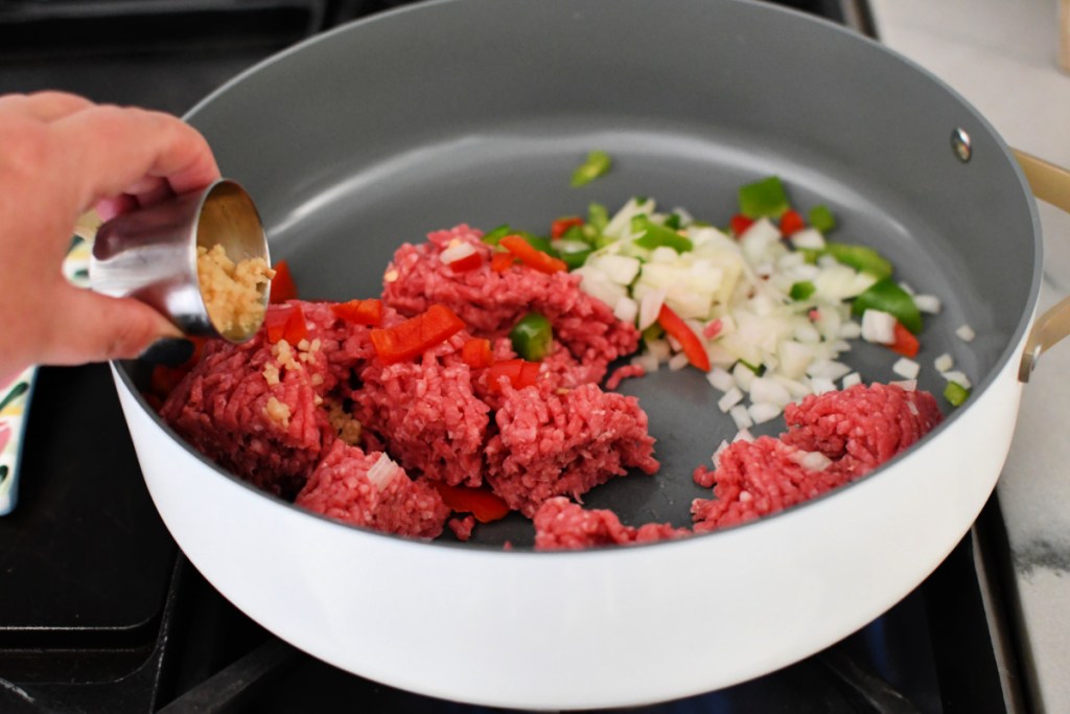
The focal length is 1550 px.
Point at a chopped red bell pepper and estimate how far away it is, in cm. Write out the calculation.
Pixel: (415, 334)
Opposite edges: (375, 350), (458, 317)
Span in pixels = √((458 - 375)² + (350 - 317)²) = 89 px
Physical span ≈ 2.8 cm
Distance from the camera = focal length · physical span / span in pixels = 1550 · 2.8 / 89 = 48.8 cm
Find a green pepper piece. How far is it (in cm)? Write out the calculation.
Pixel: (889, 303)
Opposite edges: (861, 294), (921, 316)
Span in pixels = √((921 - 861)² + (316 - 294)²) = 64 px
Physical span ≈ 2.2 cm
Distance from the camera = focal length · physical span / span in pixels = 1550 · 2.2 / 64 = 53.3 cm
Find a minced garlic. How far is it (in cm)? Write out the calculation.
Pixel: (232, 289)
Opposite edges: (213, 246), (252, 330)
Span in pixels = √((252 - 213)² + (330 - 246)²) = 93 px
Physical span ≈ 2.8 cm
Distance from the camera = focal length · physical span / span in pixels = 1550 · 2.8 / 93 = 46.7 cm
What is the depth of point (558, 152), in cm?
61.3
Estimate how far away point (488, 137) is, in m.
0.61
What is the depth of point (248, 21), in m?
0.67
